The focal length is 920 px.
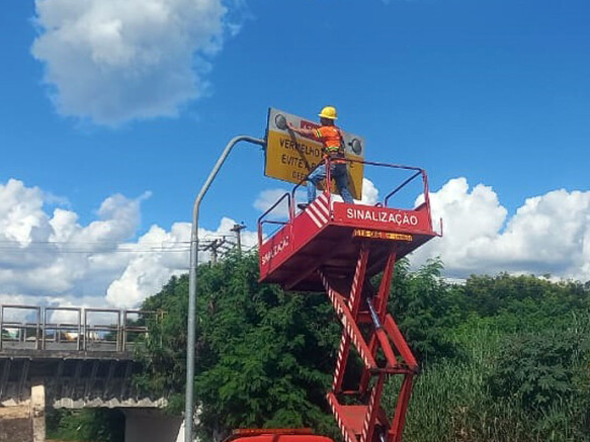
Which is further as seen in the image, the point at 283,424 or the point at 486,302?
the point at 486,302

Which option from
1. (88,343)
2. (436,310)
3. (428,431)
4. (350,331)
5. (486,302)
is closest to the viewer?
(350,331)

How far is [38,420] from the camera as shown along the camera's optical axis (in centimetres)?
2945

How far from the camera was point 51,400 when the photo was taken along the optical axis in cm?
3065

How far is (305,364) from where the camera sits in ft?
82.1

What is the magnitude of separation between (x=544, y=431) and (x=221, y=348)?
9.27m

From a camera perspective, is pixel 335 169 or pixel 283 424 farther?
pixel 283 424

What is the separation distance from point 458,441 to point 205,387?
7.47 meters

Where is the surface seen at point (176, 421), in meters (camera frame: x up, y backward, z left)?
(-7.05, -31.90, 4.15)

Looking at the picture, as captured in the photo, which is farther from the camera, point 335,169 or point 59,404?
point 59,404

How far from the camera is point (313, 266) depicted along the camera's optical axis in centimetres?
1592

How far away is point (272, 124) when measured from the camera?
2257 centimetres

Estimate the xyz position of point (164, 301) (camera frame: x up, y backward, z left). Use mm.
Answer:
(-2797, -31542, 4508)

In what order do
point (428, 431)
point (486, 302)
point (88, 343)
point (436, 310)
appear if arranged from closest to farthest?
1. point (428, 431)
2. point (436, 310)
3. point (88, 343)
4. point (486, 302)

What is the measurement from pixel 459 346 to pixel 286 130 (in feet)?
27.0

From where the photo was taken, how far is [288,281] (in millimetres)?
16906

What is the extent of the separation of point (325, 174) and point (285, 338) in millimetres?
10653

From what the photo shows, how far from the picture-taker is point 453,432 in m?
21.8

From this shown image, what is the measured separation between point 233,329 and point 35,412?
8393mm

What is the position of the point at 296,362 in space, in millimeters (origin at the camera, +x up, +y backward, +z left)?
(-3774, -24486, -27)

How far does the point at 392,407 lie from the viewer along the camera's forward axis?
905 inches

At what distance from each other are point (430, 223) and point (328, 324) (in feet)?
36.2

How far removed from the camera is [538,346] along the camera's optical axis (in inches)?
871
